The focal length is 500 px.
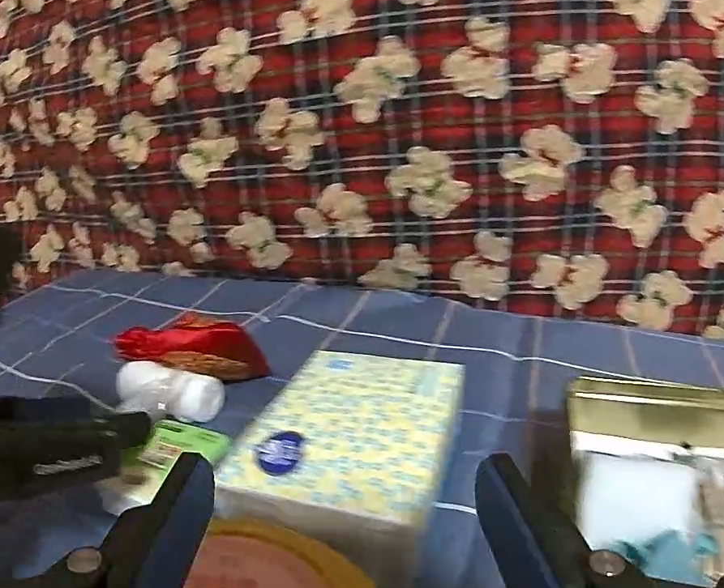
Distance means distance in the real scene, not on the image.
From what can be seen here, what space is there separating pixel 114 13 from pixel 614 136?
1.846 ft

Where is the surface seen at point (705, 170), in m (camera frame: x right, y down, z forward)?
(0.330, -0.125, 0.386)

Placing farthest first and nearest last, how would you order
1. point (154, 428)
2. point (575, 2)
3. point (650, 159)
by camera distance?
point (650, 159) > point (575, 2) > point (154, 428)

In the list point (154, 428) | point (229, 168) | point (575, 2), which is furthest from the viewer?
point (229, 168)

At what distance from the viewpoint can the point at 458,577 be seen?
200mm

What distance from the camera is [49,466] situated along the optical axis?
0.491 feet

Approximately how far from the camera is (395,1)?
399 millimetres

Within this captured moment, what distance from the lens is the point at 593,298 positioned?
0.471 m

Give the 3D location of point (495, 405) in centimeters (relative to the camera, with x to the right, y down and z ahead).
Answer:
(9.5, 7.7, 33.6)

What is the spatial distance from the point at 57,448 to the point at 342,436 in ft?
0.408

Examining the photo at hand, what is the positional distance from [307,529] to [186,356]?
0.176m

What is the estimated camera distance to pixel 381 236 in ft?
1.652

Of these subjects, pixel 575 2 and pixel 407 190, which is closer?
pixel 575 2

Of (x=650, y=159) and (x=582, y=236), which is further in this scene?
(x=582, y=236)

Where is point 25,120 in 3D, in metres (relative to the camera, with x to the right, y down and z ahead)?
(-0.488, -0.268, 0.579)

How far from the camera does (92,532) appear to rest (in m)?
0.215

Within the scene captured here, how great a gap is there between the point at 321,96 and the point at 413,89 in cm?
8.9

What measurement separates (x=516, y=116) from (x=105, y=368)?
420mm

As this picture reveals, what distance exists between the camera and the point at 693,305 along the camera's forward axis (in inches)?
17.08

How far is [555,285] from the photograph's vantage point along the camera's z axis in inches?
18.86

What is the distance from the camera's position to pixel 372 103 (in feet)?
1.461

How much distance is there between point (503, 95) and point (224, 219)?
32.8cm

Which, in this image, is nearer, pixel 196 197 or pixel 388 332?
pixel 388 332
